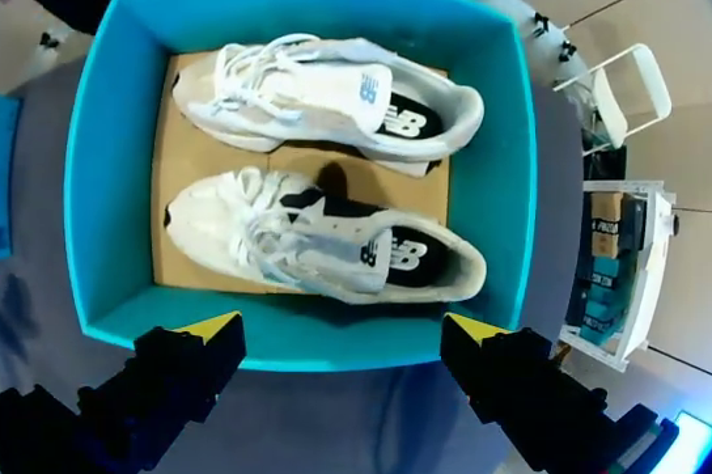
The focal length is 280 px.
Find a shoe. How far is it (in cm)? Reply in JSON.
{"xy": [251, 223], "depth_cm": 19.9}
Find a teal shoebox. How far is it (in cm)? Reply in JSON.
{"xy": [159, 20], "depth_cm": 17.4}
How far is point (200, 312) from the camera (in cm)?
22.5
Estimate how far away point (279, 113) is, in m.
0.191
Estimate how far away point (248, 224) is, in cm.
20.0
